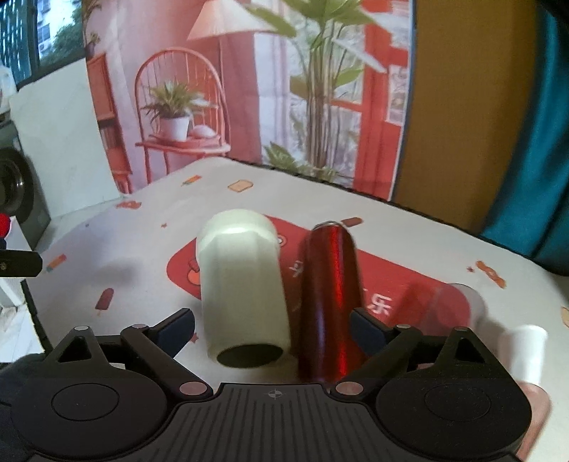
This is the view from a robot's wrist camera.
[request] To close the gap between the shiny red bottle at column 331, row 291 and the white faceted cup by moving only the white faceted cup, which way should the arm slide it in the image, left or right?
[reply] right
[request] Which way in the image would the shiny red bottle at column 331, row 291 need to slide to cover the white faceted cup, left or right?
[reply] left
